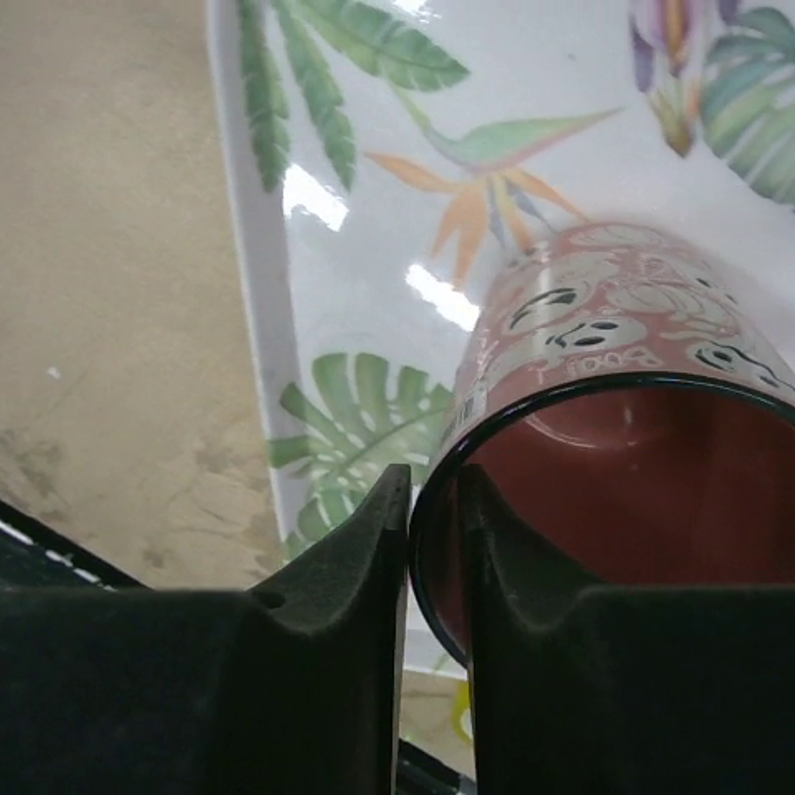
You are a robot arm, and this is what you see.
Is the red patterned cup @ <630, 413> sitting left or right of the fingertips?

Right.

how much further forward from the jaw tips to the leaf-patterned white rectangular tray @ <413, 139>
Report lengths in inches.

4.6 inches.

the depth at the red patterned cup @ <630, 413>? Report lengths in inches.

8.1 inches.

The gripper needs to line up with the leaf-patterned white rectangular tray @ <413, 139>; what side-to-side move does that take? Report lengths in inches.

Left 0.3 inches.

